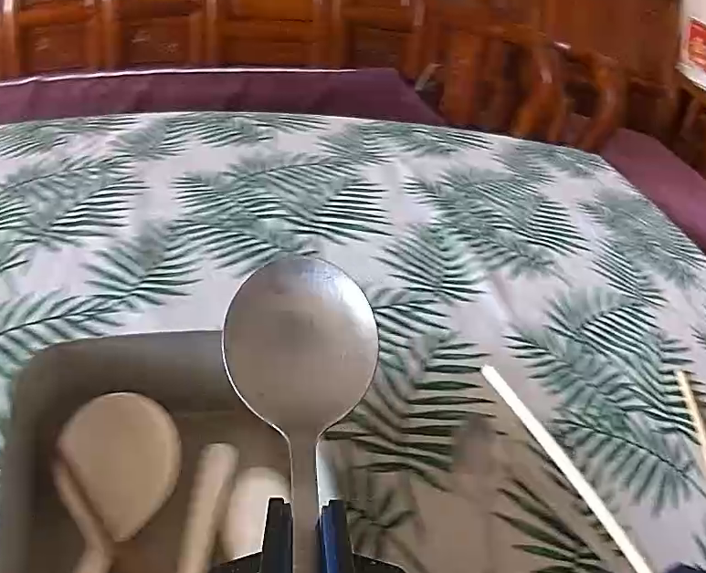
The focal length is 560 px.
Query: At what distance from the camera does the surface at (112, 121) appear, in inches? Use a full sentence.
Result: The surface at (112, 121) lies at roughly 21.4 in from the camera.
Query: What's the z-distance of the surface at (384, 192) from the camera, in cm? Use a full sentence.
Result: The distance between the lens and the surface at (384, 192) is 50.2 cm.
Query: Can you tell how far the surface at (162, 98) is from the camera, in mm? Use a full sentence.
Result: The distance between the lens and the surface at (162, 98) is 927 mm.
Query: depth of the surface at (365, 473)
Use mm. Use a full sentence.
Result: The estimated depth of the surface at (365, 473) from the camera is 259 mm.
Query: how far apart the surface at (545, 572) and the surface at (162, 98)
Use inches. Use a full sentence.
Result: Between the surface at (545, 572) and the surface at (162, 98), the distance is 37.2 in.
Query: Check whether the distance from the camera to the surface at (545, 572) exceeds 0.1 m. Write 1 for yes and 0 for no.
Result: 1
